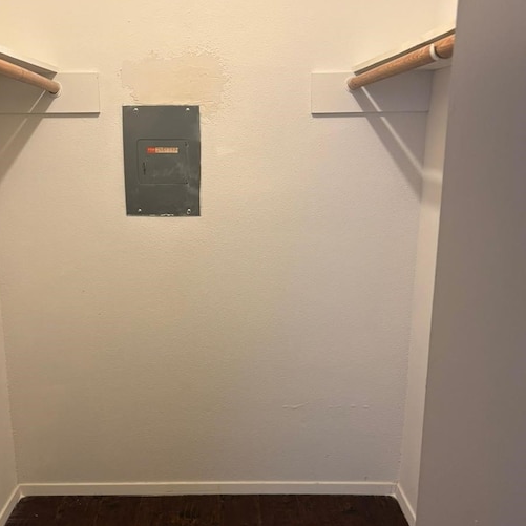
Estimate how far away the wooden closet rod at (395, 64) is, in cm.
186.0
